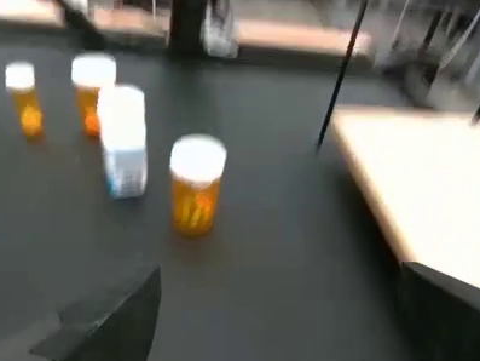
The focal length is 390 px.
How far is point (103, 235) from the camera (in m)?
0.336
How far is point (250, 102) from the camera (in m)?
0.542
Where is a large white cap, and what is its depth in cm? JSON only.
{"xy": [17, 74], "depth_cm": 39.0}
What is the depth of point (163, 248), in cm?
33.5
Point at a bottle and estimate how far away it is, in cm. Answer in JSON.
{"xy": [122, 98], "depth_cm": 34.1}
